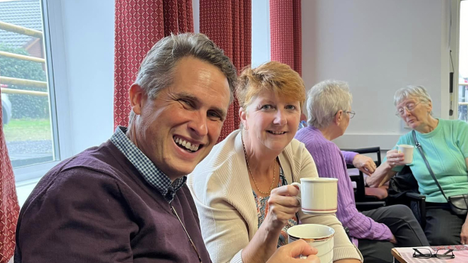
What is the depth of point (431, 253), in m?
1.520
